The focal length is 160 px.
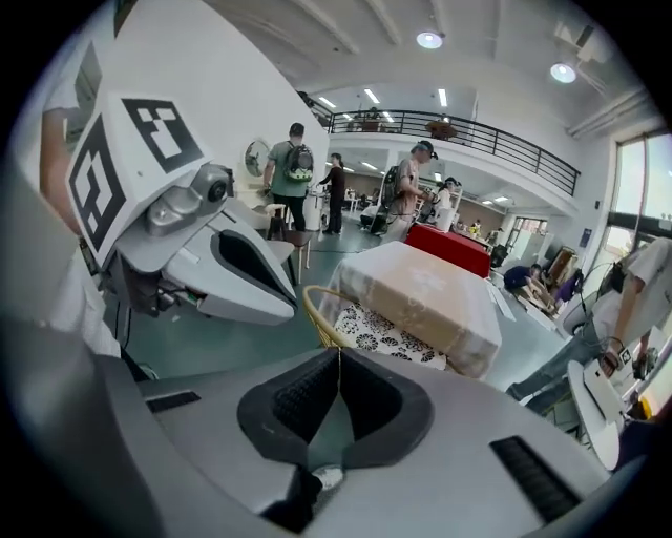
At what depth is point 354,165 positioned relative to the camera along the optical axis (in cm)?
475.0

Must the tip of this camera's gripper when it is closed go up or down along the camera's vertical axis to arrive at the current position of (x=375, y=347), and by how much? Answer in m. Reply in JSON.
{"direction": "down", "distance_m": 0.221}

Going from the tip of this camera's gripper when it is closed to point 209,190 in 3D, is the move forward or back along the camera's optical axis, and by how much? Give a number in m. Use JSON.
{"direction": "back", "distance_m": 0.023}

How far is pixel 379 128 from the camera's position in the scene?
368.9 centimetres

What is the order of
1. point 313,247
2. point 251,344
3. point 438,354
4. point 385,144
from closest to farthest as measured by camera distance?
point 438,354, point 251,344, point 313,247, point 385,144

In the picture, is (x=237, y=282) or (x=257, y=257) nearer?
(x=237, y=282)

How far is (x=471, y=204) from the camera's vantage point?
4.33 meters

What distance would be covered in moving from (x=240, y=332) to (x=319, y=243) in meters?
1.88

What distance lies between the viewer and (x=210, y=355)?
2.311 ft

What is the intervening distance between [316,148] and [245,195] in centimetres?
199.9

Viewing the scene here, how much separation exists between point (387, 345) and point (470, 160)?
4690mm

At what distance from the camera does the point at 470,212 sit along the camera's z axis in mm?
4411

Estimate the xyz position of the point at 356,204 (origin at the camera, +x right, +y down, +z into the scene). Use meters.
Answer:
(0.574, -2.102, 4.912)

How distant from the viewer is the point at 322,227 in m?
3.25

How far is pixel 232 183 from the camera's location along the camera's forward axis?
1.37 metres

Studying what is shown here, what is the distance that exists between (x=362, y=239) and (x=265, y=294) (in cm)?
321.8

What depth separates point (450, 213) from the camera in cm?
145.3

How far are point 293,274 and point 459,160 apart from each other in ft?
14.93

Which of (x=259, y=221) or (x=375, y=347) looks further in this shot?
(x=259, y=221)

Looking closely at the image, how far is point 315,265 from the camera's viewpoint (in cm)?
191.5

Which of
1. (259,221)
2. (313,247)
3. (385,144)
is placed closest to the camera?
(259,221)

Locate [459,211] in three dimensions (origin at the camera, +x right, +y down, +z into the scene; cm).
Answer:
(426.5, -202.8, 463.0)

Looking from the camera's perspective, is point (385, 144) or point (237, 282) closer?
point (237, 282)

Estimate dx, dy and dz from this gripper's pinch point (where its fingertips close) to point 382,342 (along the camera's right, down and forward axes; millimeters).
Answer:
(168, 214, 432)

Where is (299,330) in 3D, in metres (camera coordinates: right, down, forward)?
(-0.275, 0.434, 1.058)

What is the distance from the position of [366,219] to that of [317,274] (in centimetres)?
270.3

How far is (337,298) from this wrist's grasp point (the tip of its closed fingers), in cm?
58.2
